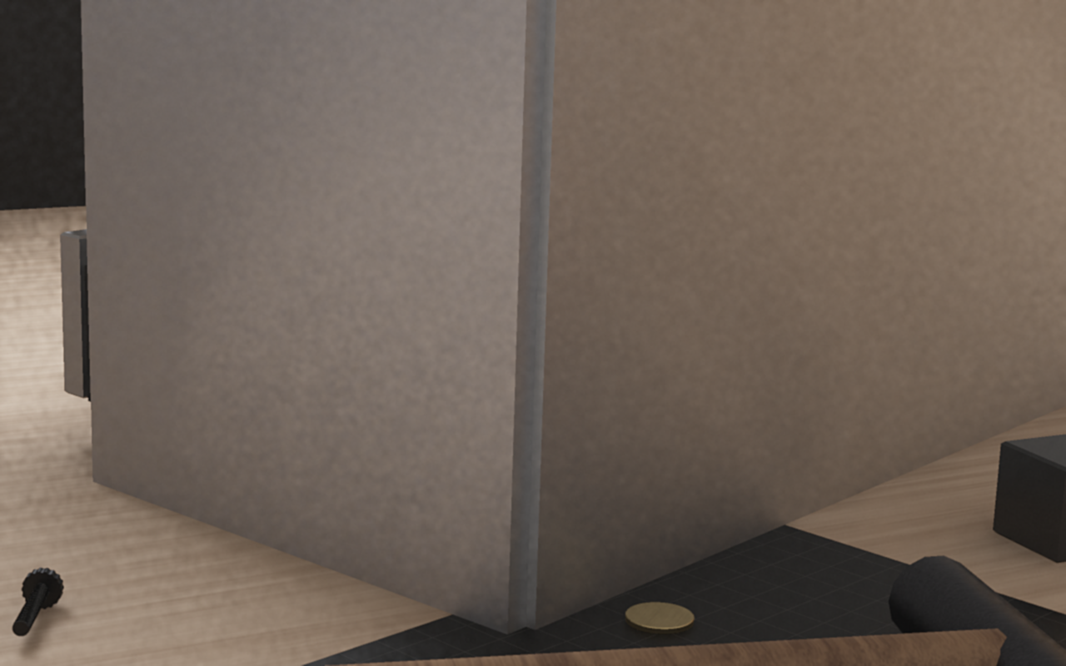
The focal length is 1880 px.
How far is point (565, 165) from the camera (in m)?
0.527
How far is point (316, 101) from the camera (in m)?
0.567
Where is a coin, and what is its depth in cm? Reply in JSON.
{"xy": [660, 618], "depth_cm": 56.0}
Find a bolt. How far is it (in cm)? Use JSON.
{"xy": [37, 597], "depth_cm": 54.6}
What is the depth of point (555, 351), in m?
0.538
